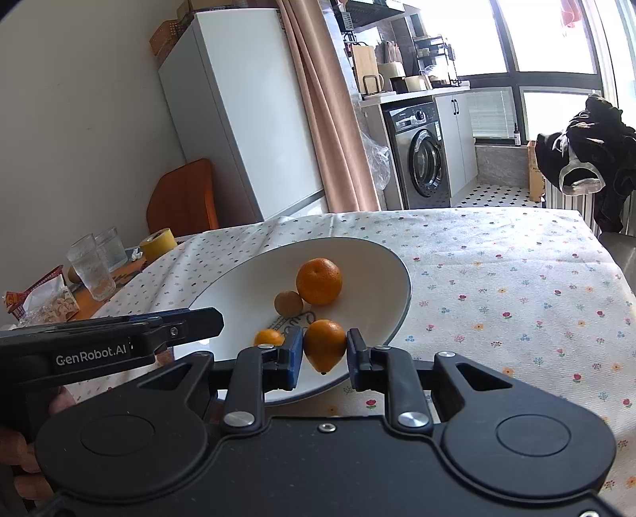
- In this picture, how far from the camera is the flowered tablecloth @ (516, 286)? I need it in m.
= 0.220
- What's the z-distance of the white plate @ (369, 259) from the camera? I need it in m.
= 0.272
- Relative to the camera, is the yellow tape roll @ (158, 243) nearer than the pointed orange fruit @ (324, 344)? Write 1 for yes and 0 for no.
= 0
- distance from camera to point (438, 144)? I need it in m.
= 1.799
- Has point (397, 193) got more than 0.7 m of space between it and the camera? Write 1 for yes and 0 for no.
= 1
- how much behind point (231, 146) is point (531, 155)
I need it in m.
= 0.730
